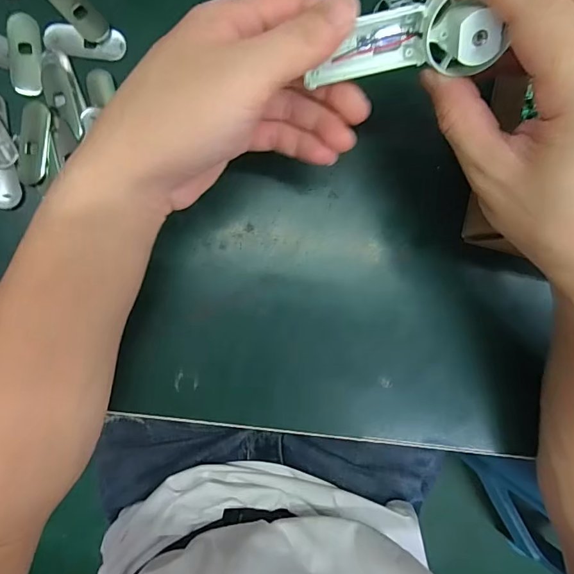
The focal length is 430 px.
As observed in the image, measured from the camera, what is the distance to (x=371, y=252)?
284 millimetres

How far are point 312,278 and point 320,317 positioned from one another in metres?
0.027

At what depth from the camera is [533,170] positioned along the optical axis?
175mm

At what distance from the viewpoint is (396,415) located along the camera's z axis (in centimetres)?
29.2

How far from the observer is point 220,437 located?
1.470 ft

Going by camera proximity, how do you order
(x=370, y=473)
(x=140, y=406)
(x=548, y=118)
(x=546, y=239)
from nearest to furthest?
(x=548, y=118)
(x=546, y=239)
(x=140, y=406)
(x=370, y=473)

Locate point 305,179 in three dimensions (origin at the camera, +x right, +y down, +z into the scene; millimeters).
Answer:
(12, -72, 285)

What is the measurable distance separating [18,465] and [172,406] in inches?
3.49

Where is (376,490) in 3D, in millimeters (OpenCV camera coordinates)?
(89, 204, 439)

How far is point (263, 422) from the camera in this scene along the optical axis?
281 millimetres

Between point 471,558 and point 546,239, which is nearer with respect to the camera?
point 546,239

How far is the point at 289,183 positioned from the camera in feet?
0.937

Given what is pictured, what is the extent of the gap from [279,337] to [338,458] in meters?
0.220

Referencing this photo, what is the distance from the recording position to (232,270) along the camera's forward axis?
0.916 ft

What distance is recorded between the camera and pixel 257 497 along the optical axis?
38.9cm

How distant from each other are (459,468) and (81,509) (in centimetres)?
45.0

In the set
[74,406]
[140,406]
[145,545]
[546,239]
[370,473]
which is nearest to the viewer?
[546,239]

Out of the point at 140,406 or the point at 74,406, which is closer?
the point at 74,406

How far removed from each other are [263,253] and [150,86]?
0.137m

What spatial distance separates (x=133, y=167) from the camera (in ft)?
0.544

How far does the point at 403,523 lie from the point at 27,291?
1.245 ft

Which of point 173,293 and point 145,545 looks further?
point 145,545

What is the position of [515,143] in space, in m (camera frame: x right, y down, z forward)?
(0.098, -0.062, 0.184)
